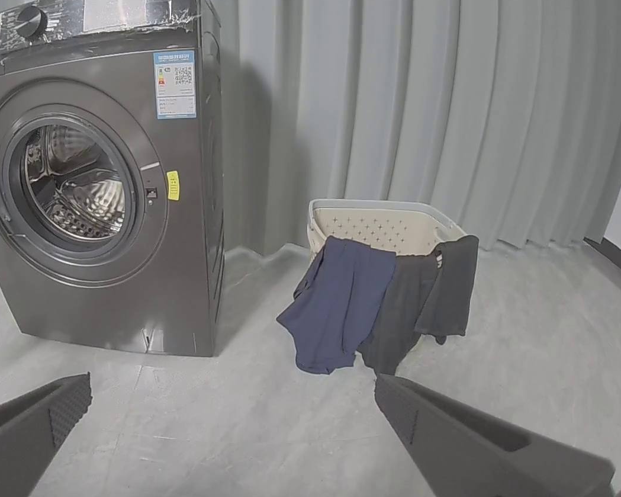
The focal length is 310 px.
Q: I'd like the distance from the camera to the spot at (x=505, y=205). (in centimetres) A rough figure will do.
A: Looks like 133 cm.
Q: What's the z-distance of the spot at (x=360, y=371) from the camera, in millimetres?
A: Depth: 807 mm.
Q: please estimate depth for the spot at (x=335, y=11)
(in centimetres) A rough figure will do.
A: Roughly 84 cm from the viewpoint.
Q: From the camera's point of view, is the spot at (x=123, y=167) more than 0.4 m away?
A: Yep.
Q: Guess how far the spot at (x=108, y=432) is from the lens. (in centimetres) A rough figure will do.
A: The spot at (x=108, y=432) sits about 52 cm away.
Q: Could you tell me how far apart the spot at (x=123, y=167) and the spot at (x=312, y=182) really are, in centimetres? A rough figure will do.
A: approx 77 cm
